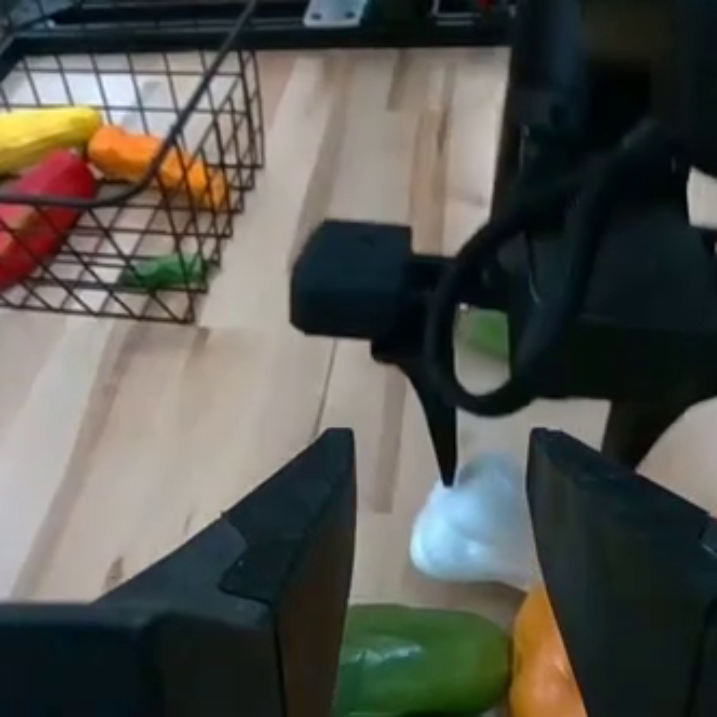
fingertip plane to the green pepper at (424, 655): 111 millimeters
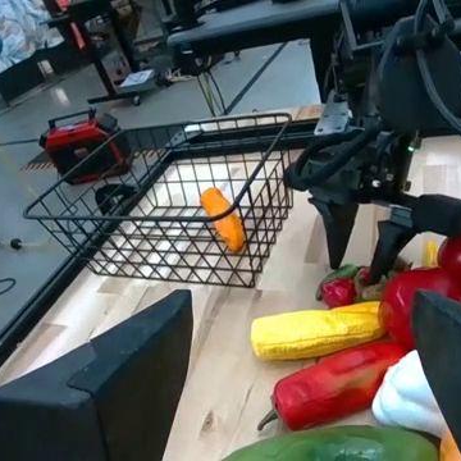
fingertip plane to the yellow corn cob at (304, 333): 213 millimeters
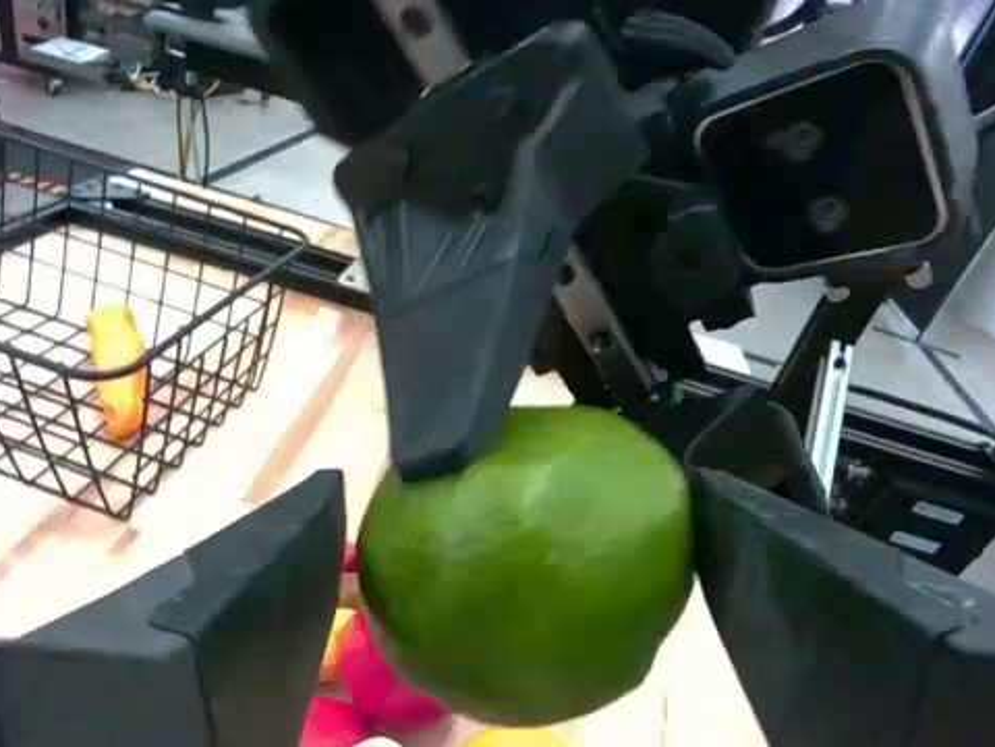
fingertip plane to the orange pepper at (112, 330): 360 millimeters
